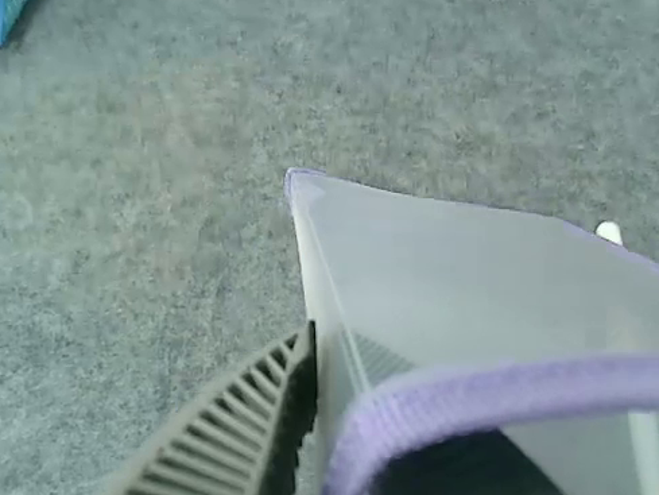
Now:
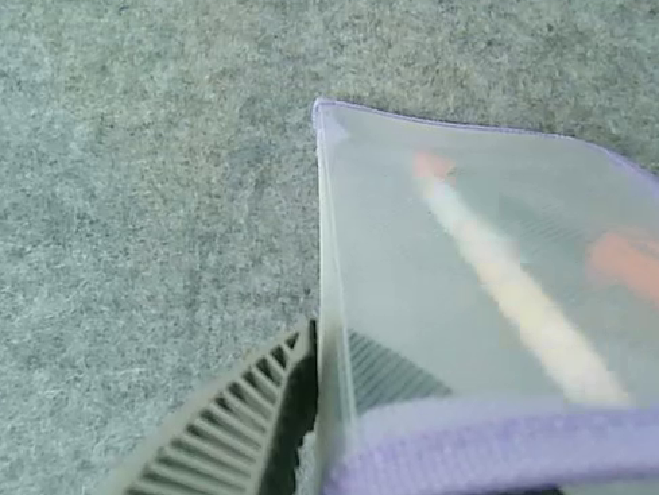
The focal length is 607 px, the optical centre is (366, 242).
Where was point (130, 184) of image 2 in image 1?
[103, 305]
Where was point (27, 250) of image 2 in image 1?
[7, 376]
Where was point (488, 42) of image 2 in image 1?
[408, 152]
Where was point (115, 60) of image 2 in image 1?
[88, 203]
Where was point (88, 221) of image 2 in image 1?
[65, 343]
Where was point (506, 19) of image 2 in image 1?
[420, 133]
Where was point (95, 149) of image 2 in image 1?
[71, 278]
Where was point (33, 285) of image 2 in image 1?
[11, 408]
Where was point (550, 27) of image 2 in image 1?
[458, 135]
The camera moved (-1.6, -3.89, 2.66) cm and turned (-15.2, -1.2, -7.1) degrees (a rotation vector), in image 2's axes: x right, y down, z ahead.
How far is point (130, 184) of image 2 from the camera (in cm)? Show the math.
In image 1: (103, 305)
Lens distortion: small
Corrected for the turn = (103, 305) rotated by (15.2, 1.2, 7.1) degrees = (118, 111)
Disparity in y = 111 - 184 = -73 px
Pixels from centre = 111 - 242 = -131 px
Depth = (focal length · move down - pixels from centre · move ahead) / disparity = (607 · (-3.89) - (-131) · 2.66) / (-73) = (-2361.23 - (-348.46)) / (-73) = -2012.77 / (-73) = 27.6 cm
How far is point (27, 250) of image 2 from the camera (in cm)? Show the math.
In image 1: (7, 376)
Lens distortion: small
Corrected for the turn = (7, 376) rotated by (15.2, 1.2, 7.1) degrees = (25, 169)
Disparity in y = 169 - 250 = -81 px
Pixels from centre = 169 - 242 = -73 px
Depth = (focal length · move down - pixels from centre · move ahead) / disparity = (607 · (-3.89) - (-73) · 2.66) / (-81) = (-2361.23 - (-194.18)) / (-81) = -2167.05 / (-81) = 26.8 cm
